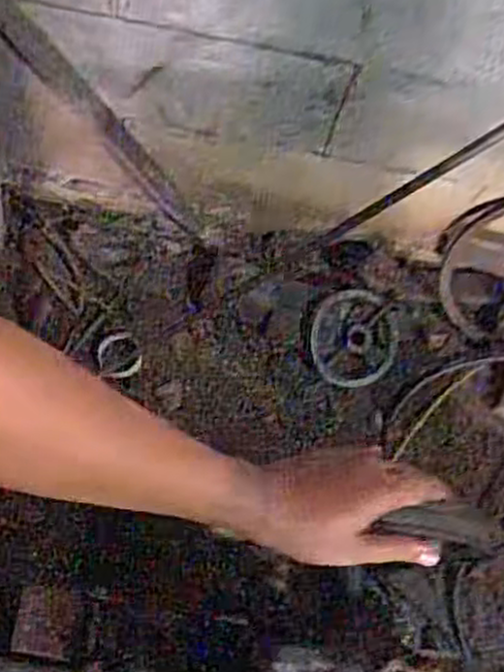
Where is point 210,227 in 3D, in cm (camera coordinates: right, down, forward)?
(-8.0, -19.3, 144.5)

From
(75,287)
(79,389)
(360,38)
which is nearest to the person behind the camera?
(79,389)

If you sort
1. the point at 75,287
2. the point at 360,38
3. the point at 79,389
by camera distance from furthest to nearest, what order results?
the point at 75,287 > the point at 360,38 > the point at 79,389

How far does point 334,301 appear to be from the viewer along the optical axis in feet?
4.68

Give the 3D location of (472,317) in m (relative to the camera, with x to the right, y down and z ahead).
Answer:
(0.411, -0.026, 1.527)

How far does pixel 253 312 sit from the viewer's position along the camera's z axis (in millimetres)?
1425

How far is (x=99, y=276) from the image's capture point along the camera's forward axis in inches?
55.68

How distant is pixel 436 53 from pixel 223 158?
0.36m

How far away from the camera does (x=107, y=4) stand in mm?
1064

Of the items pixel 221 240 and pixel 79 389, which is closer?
pixel 79 389

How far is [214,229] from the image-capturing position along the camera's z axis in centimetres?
144.0

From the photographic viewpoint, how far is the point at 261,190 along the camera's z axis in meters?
1.36

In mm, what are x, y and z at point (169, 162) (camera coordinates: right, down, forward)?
(-141, -281, 1311)

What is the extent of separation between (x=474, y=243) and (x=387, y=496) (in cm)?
99.6

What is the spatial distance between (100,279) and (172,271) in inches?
5.21

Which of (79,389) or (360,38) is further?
(360,38)

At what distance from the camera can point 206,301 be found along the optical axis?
4.661 feet

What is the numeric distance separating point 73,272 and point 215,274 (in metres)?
0.26

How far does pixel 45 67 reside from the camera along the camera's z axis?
1.20 m

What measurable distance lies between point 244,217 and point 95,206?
29.1 centimetres

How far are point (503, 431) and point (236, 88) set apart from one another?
73.4 cm

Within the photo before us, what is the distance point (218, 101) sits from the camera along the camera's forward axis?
118.1 cm
